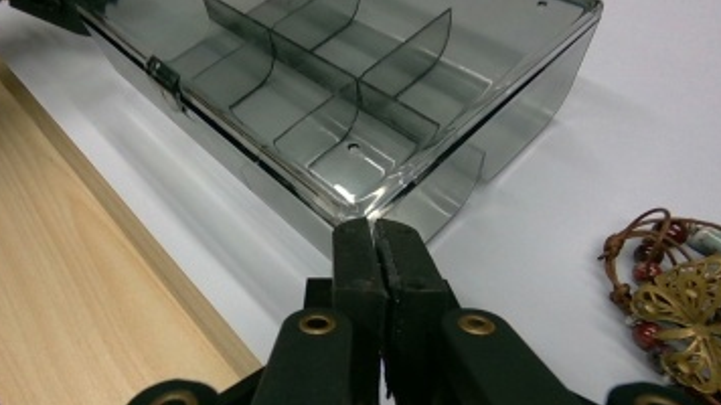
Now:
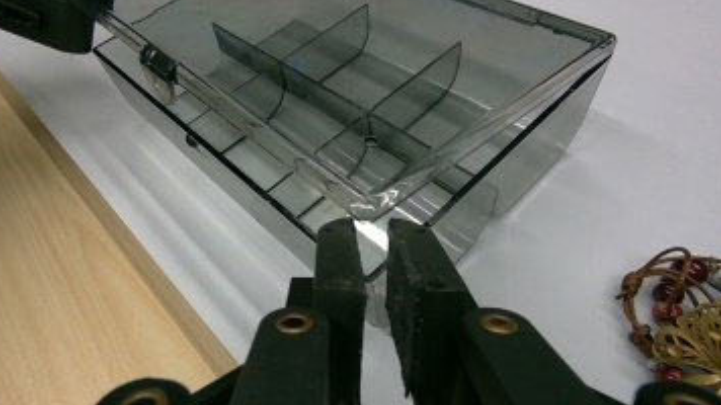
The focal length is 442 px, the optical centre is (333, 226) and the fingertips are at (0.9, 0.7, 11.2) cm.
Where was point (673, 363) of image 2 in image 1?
[650, 319]
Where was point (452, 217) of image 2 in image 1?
[437, 178]
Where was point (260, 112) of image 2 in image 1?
[250, 80]
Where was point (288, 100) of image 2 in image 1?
[278, 68]
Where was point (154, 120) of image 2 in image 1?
[142, 87]
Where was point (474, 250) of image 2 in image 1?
[462, 214]
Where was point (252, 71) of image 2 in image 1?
[241, 39]
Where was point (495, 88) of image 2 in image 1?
[483, 55]
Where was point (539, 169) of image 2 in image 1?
[526, 135]
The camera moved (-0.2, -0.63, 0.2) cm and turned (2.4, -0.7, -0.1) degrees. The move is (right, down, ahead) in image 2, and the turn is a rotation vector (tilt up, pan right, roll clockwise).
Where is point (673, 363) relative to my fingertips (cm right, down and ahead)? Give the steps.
In image 1: (650, 319)
Lens distortion: small
Without the rotation = (650, 319) rotated by (-2.4, 0.7, 0.1) degrees = (661, 340)
Disparity in y = 340 - 363 = -23 px
Pixels from centre = 340 - 226 = 114 px
Depth = (focal length × move down - pixels from centre × move ahead) / disparity = (442 × (-0.63) - 114 × 0.2) / (-23) = (-278.46 - 22.8) / (-23) = -301.26 / (-23) = 13.1 cm
Right of the camera = (x - centre x) × depth / focal length = (673 - 333) × 13.1 / 442 = 10.1 cm
Down from the camera = (y - centre y) × depth / focal length = (363 - 226) × 13.1 / 442 = 4.1 cm
Offset = (right, down, depth) - fingertips = (10.1, 4.1, 13.1) - (0.9, 0.7, 11.2) = (9.2, 3.4, 1.9) cm
Between the fingers? no
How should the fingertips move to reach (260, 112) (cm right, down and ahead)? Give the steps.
In image 1: (250, 80)
Lens distortion: small
Without the rotation = (250, 80) rotated by (-2.4, 0.7, 0.1) degrees = (257, 100)
Disparity in y = 100 - 112 = -12 px
Pixels from centre = 100 - 226 = -126 px
Depth = (focal length × move down - pixels from centre × move ahead) / disparity = (442 × (-0.63) - (-126) × 0.2) / (-12) = (-278.46 - (-25.2)) / (-12) = -253.26 / (-12) = 21.1 cm
Right of the camera = (x - centre x) × depth / focal length = (260 - 333) × 21.1 / 442 = -3.5 cm
Down from the camera = (y - centre y) × depth / focal length = (112 - 226) × 21.1 / 442 = -5.4 cm
Offset = (right, down, depth) - fingertips = (-3.5, -5.4, 21.1) - (0.9, 0.7, 11.2) = (-4.4, -6.1, 9.9) cm
Between the fingers? no
